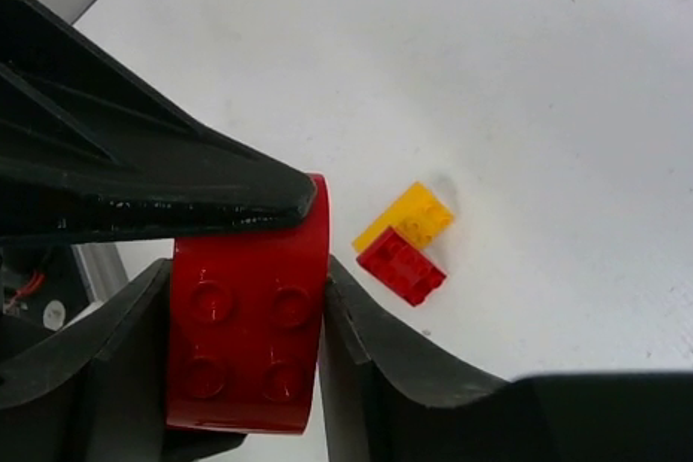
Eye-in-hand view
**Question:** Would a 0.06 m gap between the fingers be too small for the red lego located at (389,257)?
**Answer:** no

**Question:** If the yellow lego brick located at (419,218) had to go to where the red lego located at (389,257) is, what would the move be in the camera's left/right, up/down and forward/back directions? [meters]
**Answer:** left: 0.023, down: 0.024, back: 0.015

